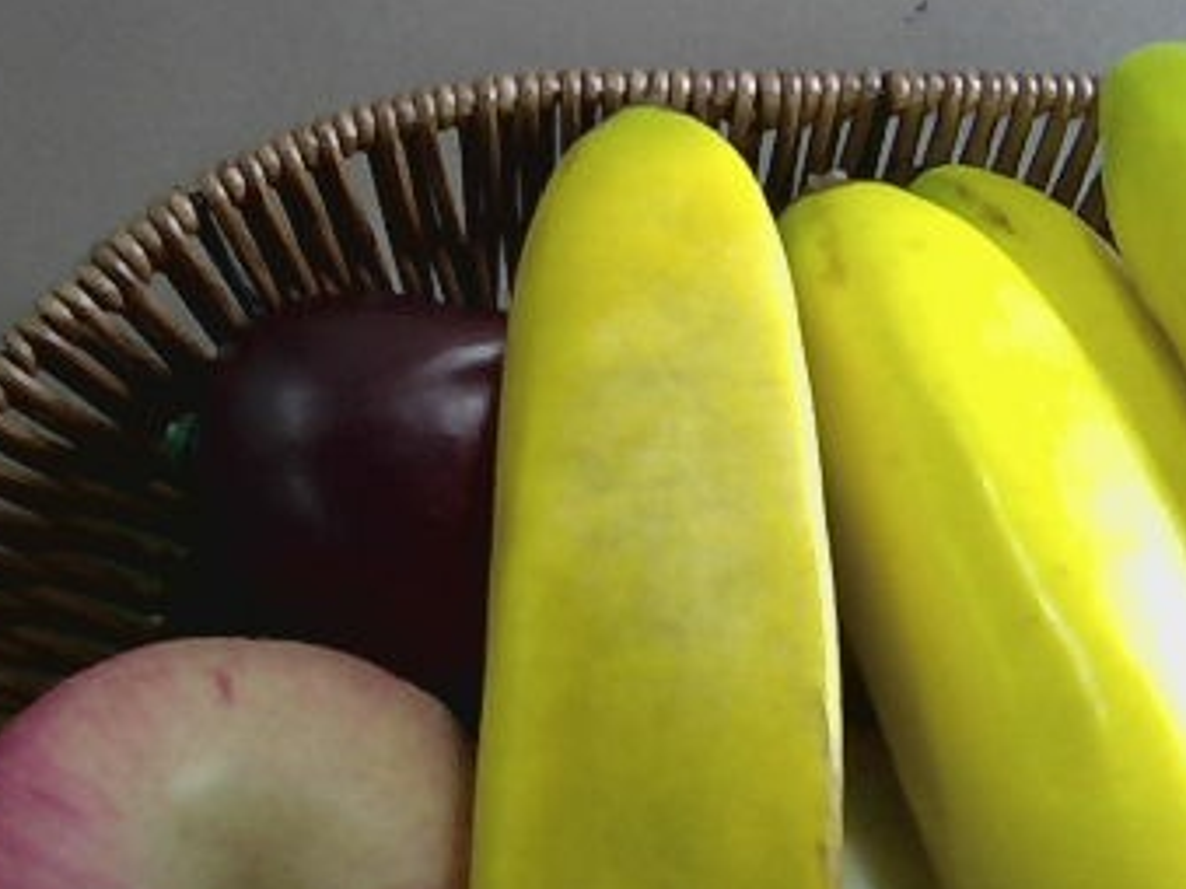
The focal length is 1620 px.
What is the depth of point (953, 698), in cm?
18.0
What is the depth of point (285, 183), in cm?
24.2
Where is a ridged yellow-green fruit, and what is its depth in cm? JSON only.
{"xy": [655, 761], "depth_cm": 16.7}
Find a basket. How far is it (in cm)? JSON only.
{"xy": [26, 547], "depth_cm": 23.9}
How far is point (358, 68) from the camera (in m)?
0.29
